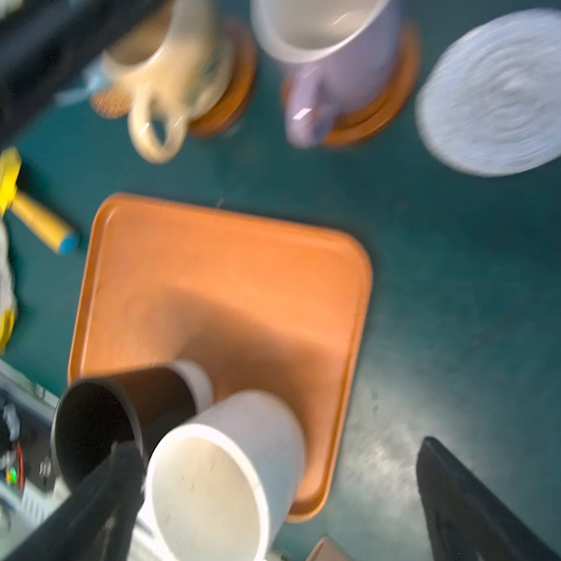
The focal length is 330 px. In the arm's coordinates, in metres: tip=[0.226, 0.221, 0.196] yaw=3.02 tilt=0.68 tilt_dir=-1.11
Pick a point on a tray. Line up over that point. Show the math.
Tray: pixel (237, 292)
Spot straight below the gripper: (361, 357)
Error right in the image ≈ -0.111 m
Error up in the image ≈ 0.051 m
Image right, in the arm's axes = (cos(yaw), sin(yaw)) = (cos(3.02), sin(3.02)) = (-0.993, 0.121)
Image up, in the arm's axes = (-sin(yaw), cos(yaw)) = (-0.121, -0.993)
Move = error right × image right + error up × image up = -0.111 × (-0.993, 0.121) + 0.051 × (-0.121, -0.993) = (0.104, -0.064) m
New position = tip + move = (0.226, 0.221) + (0.104, -0.064) = (0.330, 0.157) m
Distance to move = √(0.104² + (-0.064)²) = 0.122 m
Lined up before the move (within 0.02 m)? 0.122 ≥ 0.02, so no
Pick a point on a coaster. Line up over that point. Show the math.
Coaster: pixel (515, 94)
Spot straight below the gripper: (361, 357)
Error right in the image ≈ 0.110 m
Error up in the image ≈ 0.175 m
Image right, in the arm's axes = (cos(yaw), sin(yaw)) = (cos(3.02), sin(3.02)) = (-0.993, 0.121)
Image up, in the arm's axes = (-sin(yaw), cos(yaw)) = (-0.121, -0.993)
Move = error right × image right + error up × image up = 0.110 × (-0.993, 0.121) + 0.175 × (-0.121, -0.993) = (-0.130, -0.160) m
New position = tip + move = (0.226, 0.221) + (-0.130, -0.160) = (0.096, 0.061) m
Distance to move = √((-0.130)² + (-0.160)²) = 0.206 m
Lined up before the move (within 0.02 m)? 0.206 ≥ 0.02, so no
